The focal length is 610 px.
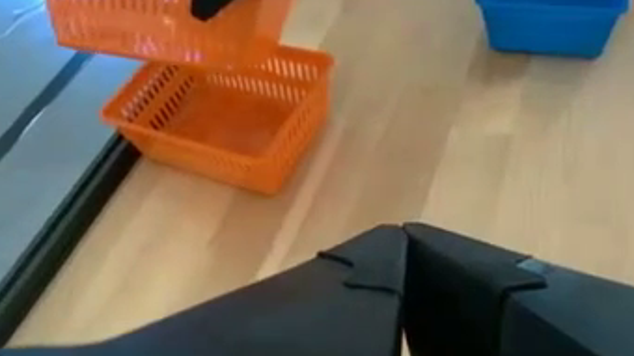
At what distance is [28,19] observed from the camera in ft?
7.953

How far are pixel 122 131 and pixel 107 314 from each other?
0.149 m

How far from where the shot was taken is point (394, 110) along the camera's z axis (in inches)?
19.43

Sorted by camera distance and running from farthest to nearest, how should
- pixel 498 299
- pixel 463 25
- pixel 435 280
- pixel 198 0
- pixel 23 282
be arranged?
pixel 463 25, pixel 23 282, pixel 198 0, pixel 435 280, pixel 498 299

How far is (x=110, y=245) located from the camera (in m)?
0.451

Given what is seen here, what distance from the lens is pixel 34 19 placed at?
2.416m

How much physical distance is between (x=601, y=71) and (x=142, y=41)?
14.07 inches

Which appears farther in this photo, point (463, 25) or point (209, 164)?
point (463, 25)

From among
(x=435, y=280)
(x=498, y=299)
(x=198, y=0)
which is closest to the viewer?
(x=498, y=299)

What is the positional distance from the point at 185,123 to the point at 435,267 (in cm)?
45.2

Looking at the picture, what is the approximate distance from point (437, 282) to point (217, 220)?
1.230 feet

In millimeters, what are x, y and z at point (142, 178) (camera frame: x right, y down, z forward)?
(-140, 0, 493)

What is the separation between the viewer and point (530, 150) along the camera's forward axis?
0.438 m

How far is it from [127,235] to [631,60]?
1.391 feet

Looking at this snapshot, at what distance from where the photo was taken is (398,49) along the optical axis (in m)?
0.548

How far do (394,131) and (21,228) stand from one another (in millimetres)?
1431

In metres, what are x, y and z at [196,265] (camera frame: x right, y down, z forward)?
(-0.083, 0.060, 0.425)

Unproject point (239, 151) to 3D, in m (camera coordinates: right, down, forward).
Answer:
(-0.060, -0.021, 0.480)

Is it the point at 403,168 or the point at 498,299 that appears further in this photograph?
the point at 403,168

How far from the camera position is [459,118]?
0.475 meters

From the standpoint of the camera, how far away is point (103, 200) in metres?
0.478

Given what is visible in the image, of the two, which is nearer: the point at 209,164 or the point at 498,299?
the point at 498,299

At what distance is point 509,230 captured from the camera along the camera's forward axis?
39.6 centimetres
